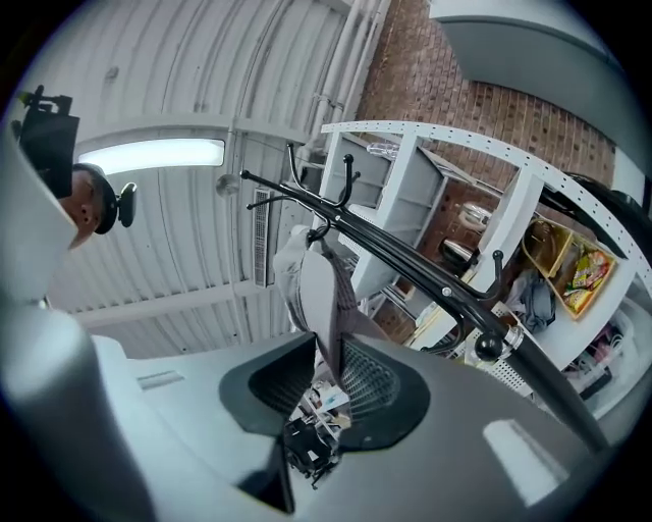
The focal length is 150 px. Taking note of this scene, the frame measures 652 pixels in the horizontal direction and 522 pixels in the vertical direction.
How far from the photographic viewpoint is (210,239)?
1453 millimetres

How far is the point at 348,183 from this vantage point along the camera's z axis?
0.295m

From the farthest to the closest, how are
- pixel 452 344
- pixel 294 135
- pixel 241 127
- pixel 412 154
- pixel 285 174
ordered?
pixel 285 174 → pixel 294 135 → pixel 241 127 → pixel 412 154 → pixel 452 344

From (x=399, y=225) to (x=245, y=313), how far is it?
8.857 feet

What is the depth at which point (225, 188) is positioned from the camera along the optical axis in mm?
986

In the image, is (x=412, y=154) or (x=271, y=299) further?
(x=271, y=299)

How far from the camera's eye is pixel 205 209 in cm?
126.5

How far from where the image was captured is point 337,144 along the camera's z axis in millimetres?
686

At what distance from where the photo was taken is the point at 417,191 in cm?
67.4

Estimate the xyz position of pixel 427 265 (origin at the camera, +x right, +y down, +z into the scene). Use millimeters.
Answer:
(147, 10, 207)

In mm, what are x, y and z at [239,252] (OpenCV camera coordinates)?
(-1115, -84, 1780)

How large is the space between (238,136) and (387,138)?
1.341 metres

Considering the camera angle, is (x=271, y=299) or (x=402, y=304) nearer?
(x=402, y=304)

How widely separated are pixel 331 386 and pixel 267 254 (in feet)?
5.909

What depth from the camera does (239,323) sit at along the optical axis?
6.899ft

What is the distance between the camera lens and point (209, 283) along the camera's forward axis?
5.614 feet

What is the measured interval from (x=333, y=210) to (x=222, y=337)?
3.232 meters

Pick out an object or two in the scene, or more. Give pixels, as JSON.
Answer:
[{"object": "grey cap", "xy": [317, 290]}]
